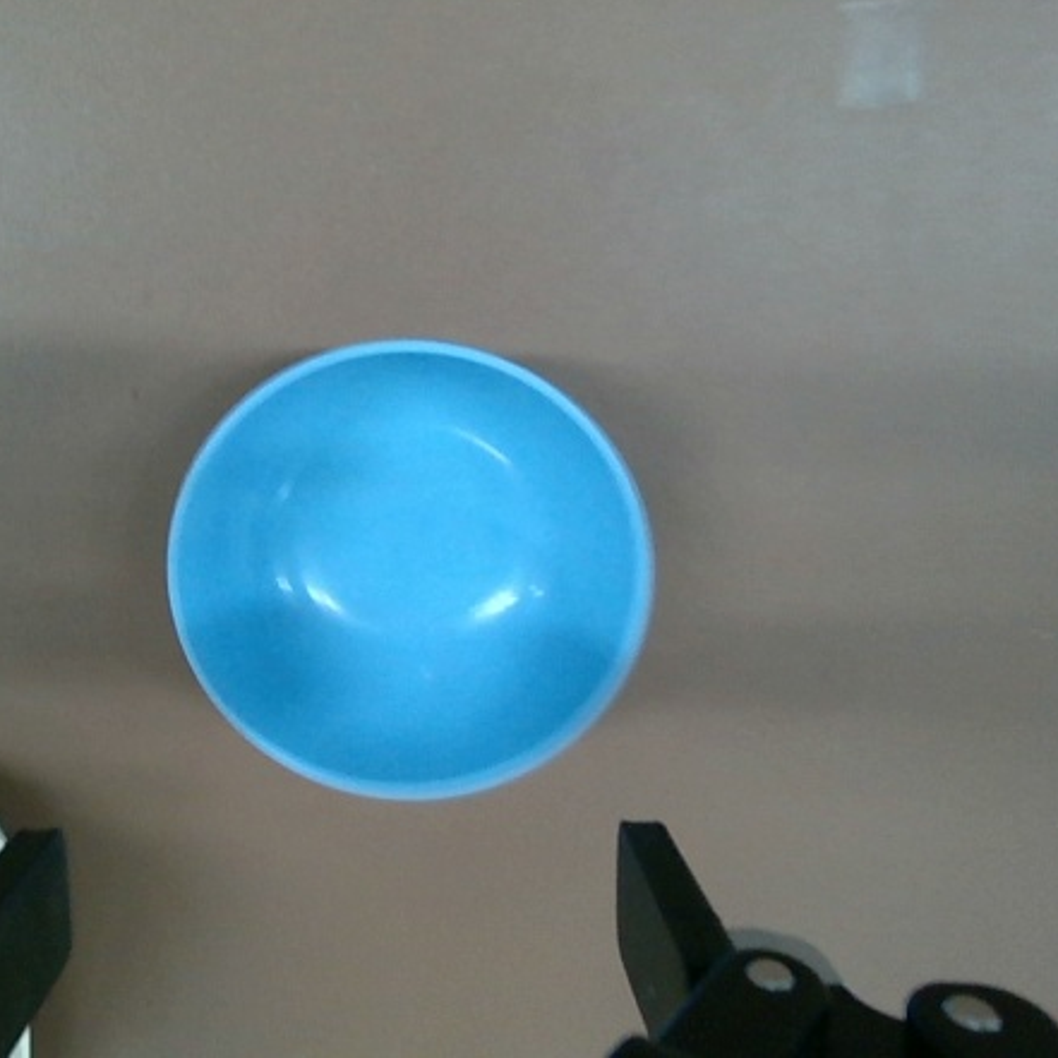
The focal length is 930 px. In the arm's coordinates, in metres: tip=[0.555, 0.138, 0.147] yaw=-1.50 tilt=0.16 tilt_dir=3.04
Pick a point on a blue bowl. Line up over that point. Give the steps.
Blue bowl: at (411, 552)
Going straight down, the gripper lands at: (386, 572)
Error right in the picture ≈ 0.008 m
Error up in the picture ≈ 0.006 m
Picture right, in the arm's axes = (cos(yaw), sin(yaw)) = (cos(-1.50), sin(-1.50)) = (0.071, -0.997)
Picture up, in the arm's axes = (-sin(yaw), cos(yaw)) = (0.997, 0.071)
Move = error right * picture right + error up * picture up = 0.008 * (0.071, -0.997) + 0.006 * (0.997, 0.071) = (0.007, -0.008) m
Goal = tip + move = (0.555, 0.138) + (0.007, -0.008) = (0.562, 0.130) m
Length of the move = sqrt(0.007^2 + (-0.008)^2) = 0.011 m
Lined up before moving (within 0.02 m)? 0.011 < 0.02, so yes
